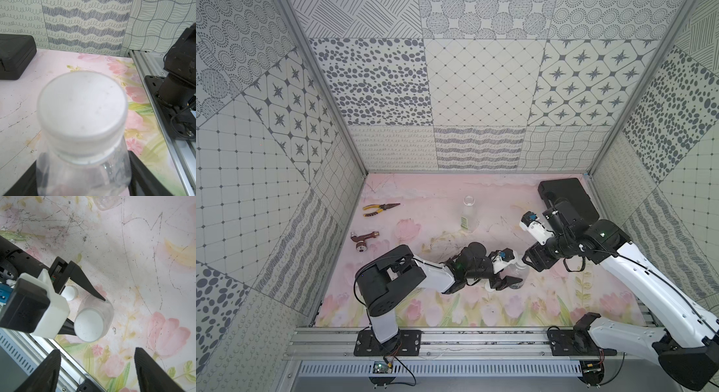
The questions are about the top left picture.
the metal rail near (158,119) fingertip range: 22 centimetres
